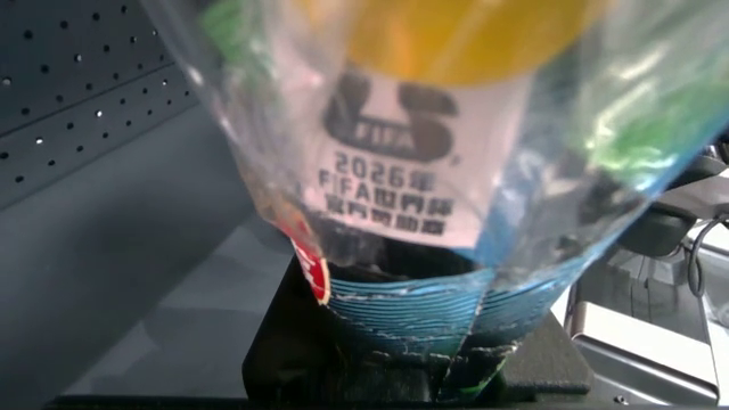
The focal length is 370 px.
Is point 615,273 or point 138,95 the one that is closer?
point 138,95

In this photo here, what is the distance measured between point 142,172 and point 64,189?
0.198ft

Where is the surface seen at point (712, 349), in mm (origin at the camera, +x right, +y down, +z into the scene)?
(388, 157, 418)

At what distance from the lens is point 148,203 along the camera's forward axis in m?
0.32

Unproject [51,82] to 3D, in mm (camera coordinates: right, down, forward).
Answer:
(-240, -97, 282)

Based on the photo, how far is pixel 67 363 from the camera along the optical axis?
0.22 m

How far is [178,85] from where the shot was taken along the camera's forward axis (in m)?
0.39

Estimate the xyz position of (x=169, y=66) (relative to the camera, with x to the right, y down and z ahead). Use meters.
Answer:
(-0.198, -0.143, 0.372)

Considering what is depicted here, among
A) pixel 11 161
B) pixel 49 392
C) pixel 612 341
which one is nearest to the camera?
pixel 49 392

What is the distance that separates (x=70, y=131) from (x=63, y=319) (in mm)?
163

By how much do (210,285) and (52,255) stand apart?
0.380ft

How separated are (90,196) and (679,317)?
2.070 feet

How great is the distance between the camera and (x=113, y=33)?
0.31 meters

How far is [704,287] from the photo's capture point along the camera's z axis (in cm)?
48.3

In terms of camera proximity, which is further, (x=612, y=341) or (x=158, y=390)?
(x=612, y=341)

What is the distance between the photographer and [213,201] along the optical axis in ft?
1.08

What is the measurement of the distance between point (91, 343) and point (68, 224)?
0.11m

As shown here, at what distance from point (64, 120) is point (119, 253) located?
4.90 inches

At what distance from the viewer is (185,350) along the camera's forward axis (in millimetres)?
242

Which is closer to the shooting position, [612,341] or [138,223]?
[138,223]

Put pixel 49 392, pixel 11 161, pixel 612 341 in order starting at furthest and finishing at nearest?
pixel 612 341 → pixel 11 161 → pixel 49 392

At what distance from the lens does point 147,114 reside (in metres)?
0.37

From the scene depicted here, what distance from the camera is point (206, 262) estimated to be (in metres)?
0.29
